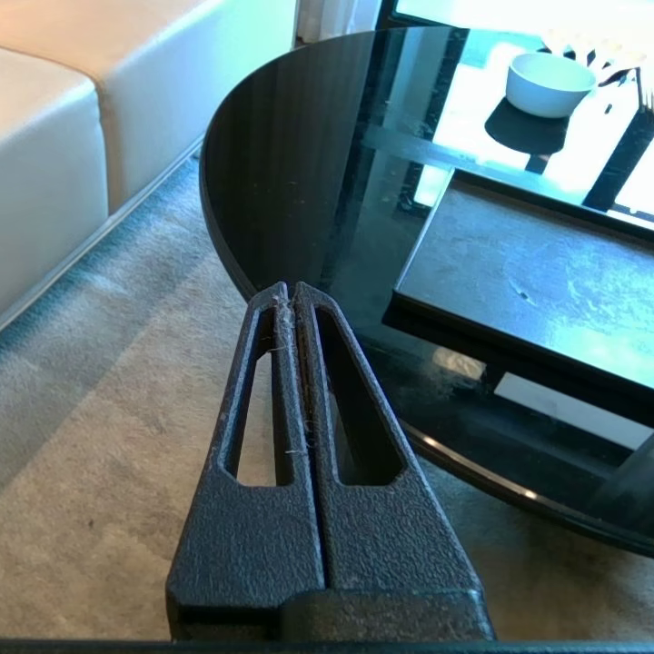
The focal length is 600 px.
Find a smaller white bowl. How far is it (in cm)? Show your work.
Position in the image: (549, 78)
Endpoints: (508, 75), (585, 95)
Size in pixels = √((585 − 508)² + (95 − 75)²) = 80 px
Physical size ≈ 10.4 cm
Depth = focal length × physical size ÷ size in pixels = 600 × 10.4 ÷ 80 = 78.0 cm
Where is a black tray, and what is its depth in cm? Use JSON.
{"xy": [649, 323], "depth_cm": 54.6}
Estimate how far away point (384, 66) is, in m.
0.91
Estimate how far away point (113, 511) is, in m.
0.87
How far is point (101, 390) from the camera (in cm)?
101.6
